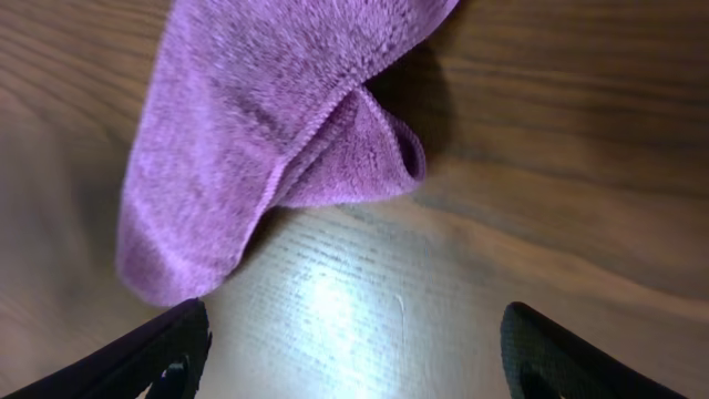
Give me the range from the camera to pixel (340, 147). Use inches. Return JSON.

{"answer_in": 6.1}

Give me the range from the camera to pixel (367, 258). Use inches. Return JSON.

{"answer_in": 7.2}

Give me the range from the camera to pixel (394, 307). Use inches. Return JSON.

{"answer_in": 7.1}

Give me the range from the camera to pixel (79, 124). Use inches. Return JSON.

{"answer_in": 10.2}

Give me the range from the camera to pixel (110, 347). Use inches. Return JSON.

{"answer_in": 2.6}

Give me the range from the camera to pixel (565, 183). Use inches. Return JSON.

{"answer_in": 5.8}

